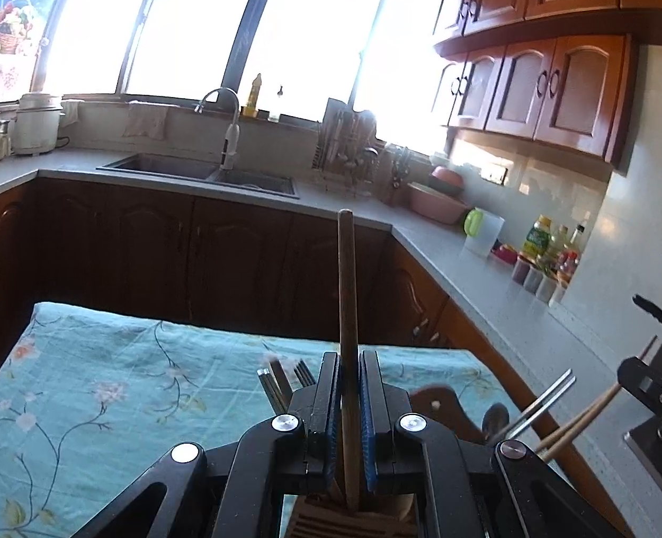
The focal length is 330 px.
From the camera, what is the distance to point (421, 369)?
1.632 feet

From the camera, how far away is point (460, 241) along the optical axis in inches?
49.97

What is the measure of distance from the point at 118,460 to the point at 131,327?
21.6cm

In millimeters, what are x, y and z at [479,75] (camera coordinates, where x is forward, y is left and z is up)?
(1151, -643, 862)

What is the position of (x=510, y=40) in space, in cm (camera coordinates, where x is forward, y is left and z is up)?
(90.2, -68.6, 90.8)

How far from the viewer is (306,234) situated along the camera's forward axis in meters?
1.150

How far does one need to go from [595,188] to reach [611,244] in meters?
0.403

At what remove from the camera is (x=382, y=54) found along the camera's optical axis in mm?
1550

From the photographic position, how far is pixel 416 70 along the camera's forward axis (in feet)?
5.193

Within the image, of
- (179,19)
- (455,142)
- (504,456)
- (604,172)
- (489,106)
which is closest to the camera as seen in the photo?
(504,456)

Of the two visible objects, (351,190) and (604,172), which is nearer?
(604,172)

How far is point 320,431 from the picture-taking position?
75mm

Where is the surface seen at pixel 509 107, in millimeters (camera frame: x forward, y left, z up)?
(973, -651, 606)

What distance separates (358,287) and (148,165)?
1092 millimetres

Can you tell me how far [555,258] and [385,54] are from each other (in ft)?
4.633

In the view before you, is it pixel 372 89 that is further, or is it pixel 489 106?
pixel 372 89

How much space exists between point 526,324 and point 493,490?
0.733 metres

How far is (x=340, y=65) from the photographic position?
1.543 meters

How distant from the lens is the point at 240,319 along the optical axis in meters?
1.249

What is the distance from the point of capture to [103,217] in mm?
969

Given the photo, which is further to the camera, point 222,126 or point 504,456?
point 222,126

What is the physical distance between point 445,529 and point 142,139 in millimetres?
1752

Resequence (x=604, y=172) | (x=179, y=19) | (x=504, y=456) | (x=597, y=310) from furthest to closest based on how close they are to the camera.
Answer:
(x=179, y=19), (x=604, y=172), (x=597, y=310), (x=504, y=456)
